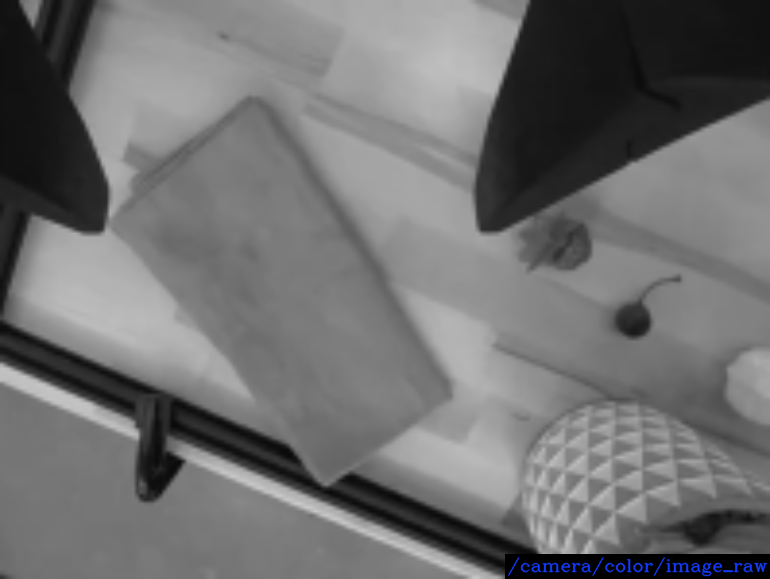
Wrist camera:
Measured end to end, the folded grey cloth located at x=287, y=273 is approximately 9.4 in.
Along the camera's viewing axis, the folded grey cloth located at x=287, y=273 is 14.3 in out.
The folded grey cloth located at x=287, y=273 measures 4.8 in across.
